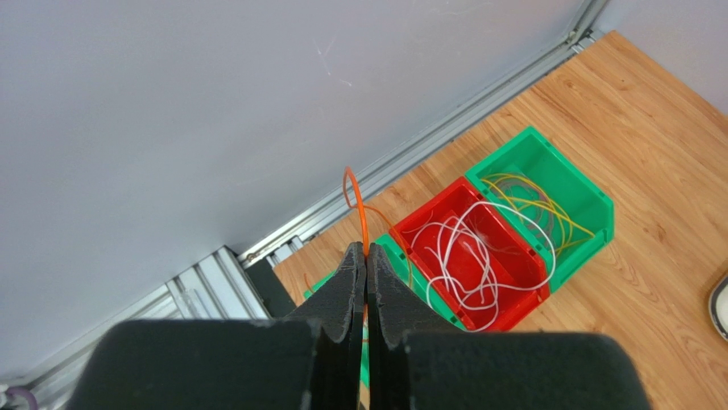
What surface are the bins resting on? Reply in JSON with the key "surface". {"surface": "wood-grain tabletop"}
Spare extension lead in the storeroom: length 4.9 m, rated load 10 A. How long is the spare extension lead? 4.9 m
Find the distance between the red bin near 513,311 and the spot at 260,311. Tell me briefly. The distance is about 31.8 centimetres.
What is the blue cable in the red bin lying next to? The cable in the red bin is white, not blue.
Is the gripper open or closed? Closed, or nearly so
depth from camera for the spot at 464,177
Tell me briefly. The camera is 46.4 centimetres from the spot at 464,177.
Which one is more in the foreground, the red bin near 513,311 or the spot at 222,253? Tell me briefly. The red bin near 513,311, by the look of it.
